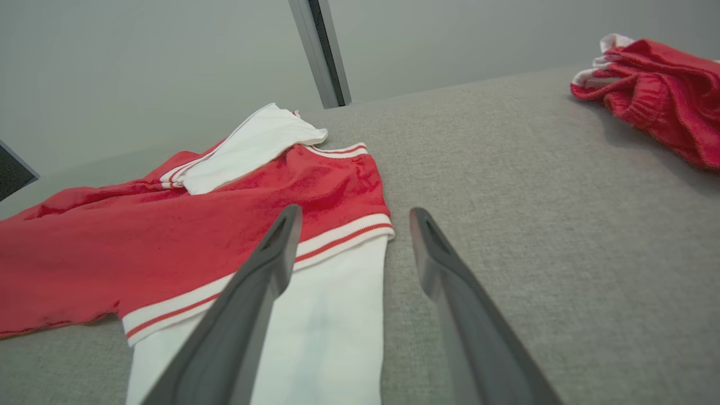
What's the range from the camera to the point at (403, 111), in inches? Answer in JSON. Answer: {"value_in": 11.7}
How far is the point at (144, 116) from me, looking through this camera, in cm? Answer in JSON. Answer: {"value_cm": 69.1}
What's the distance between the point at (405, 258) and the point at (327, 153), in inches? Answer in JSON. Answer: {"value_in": 4.8}
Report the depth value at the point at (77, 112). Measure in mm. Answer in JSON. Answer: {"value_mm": 689}
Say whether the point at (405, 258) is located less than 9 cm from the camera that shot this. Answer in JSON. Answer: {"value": false}
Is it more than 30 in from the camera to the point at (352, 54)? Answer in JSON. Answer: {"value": false}
